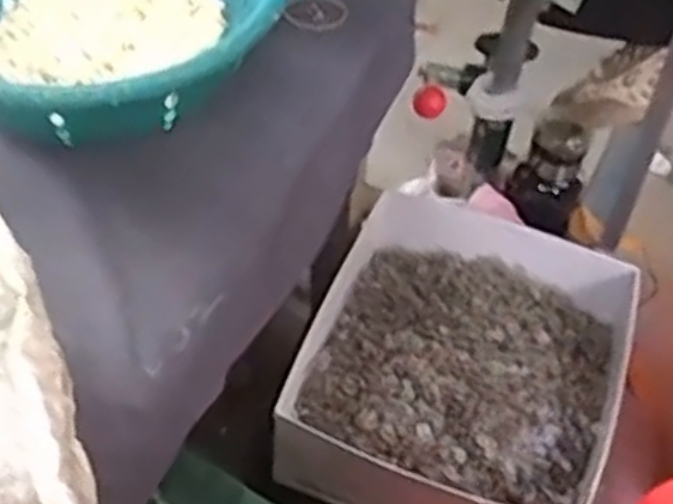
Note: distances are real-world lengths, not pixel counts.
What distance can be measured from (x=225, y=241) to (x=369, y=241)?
48.1cm

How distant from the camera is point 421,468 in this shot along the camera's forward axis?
834 millimetres

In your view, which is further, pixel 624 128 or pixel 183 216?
pixel 624 128

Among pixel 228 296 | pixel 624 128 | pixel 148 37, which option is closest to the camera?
pixel 228 296

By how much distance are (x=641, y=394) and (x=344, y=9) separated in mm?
680

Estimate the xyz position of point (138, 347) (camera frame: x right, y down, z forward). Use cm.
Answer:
(-10.8, 5.2, 50.8)

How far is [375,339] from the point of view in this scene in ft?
3.06

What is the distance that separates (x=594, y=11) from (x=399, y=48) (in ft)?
1.65

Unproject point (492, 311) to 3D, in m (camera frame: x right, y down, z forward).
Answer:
(0.159, 0.062, 0.972)

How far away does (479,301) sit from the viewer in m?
0.98

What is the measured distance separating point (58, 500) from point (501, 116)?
0.85m

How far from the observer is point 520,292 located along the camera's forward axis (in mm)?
1012

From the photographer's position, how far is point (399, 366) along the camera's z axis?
34.86 inches

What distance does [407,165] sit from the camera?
1429 millimetres

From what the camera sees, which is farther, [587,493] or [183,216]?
[587,493]

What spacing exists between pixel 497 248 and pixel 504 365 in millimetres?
160

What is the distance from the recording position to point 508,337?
0.94 meters

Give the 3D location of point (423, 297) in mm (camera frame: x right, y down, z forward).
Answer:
(89, 48, 980)

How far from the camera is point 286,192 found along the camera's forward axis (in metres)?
0.61

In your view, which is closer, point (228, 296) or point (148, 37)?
point (228, 296)

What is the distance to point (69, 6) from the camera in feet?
2.22

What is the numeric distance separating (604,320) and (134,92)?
0.64m

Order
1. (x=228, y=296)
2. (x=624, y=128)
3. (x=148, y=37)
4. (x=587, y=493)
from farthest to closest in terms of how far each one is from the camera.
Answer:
(x=624, y=128) → (x=587, y=493) → (x=148, y=37) → (x=228, y=296)
